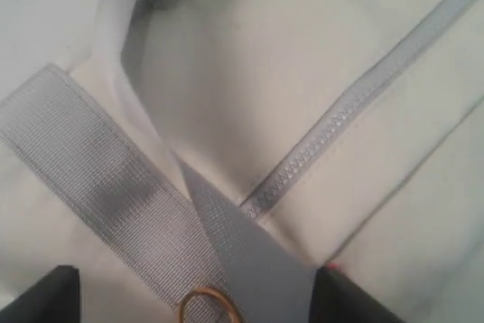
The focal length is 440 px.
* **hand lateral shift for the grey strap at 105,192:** left: 3.8 cm
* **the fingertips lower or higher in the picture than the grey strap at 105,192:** lower
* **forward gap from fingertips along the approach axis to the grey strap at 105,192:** 6.5 cm
